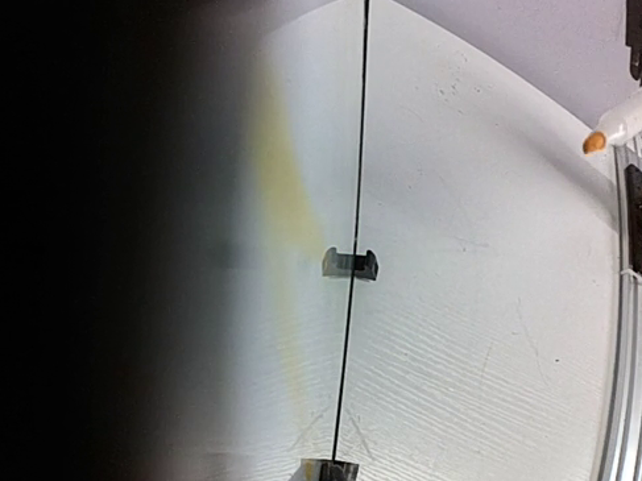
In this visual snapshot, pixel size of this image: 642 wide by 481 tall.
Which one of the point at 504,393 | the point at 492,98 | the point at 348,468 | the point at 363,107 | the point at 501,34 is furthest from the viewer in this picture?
the point at 501,34

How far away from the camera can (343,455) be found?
11.40 inches

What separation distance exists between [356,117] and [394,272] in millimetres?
159

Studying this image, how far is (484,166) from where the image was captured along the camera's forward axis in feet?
1.511

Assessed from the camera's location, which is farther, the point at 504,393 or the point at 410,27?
the point at 410,27

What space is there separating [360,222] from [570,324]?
0.240 meters

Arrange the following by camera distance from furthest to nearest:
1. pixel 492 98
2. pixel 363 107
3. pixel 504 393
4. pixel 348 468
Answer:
pixel 492 98 → pixel 363 107 → pixel 504 393 → pixel 348 468

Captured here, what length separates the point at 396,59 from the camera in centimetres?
49.9

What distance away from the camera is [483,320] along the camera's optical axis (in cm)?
37.2

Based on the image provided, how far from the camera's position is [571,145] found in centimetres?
54.3

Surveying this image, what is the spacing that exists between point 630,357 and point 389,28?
0.486 metres

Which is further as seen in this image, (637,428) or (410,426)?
(637,428)

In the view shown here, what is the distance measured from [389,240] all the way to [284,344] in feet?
0.446

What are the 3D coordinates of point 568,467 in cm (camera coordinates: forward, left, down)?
(32.9, -22.6, 20.5)

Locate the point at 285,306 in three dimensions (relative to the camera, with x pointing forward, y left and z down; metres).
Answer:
(0.303, 0.024, 0.045)

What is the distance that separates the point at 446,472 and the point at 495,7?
617mm

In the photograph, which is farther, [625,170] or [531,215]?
[625,170]

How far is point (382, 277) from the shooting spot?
0.362m

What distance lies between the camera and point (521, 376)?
0.358m

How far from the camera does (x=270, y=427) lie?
27.6 cm

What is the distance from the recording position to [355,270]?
35.6 centimetres

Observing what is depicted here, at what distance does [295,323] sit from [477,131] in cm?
32.2

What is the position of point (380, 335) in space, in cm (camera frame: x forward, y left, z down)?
(33.8, -4.6, 7.3)
